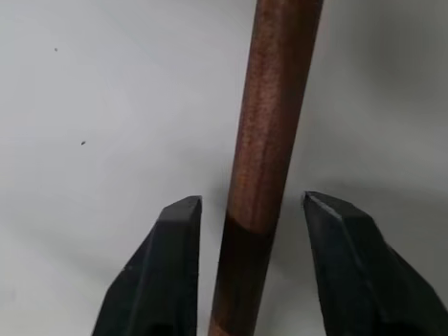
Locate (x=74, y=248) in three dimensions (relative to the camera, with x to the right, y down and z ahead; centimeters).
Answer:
(-5.2, 2.8, 13.0)

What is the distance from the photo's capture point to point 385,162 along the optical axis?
0.339 ft

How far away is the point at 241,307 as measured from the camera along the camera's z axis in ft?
0.312

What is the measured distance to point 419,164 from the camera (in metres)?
0.103

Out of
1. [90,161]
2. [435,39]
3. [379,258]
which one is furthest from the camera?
[90,161]

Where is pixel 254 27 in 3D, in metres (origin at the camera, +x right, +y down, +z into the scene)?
(0.006, -0.028, 0.076)

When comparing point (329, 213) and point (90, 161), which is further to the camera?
point (90, 161)

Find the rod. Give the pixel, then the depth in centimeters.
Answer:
[272,125], 7.9 centimeters

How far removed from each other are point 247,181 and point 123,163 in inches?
2.00

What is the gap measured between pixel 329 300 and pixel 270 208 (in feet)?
0.075

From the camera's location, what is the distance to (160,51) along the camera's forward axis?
0.108 m

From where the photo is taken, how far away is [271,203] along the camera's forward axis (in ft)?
0.281

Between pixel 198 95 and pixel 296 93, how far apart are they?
38mm

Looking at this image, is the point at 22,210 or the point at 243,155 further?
the point at 22,210

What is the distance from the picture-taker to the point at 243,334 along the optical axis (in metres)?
0.099

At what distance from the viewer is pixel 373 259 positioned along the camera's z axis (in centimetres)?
6.7

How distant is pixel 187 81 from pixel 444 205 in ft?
0.262

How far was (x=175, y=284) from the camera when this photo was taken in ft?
0.211
